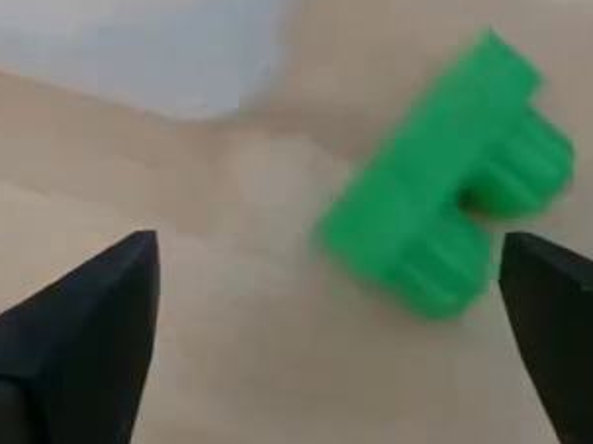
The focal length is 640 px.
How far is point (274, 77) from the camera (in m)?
0.19
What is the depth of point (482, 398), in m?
0.17
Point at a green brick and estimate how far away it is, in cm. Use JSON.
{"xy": [451, 178], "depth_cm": 16.3}
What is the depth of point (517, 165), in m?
0.17
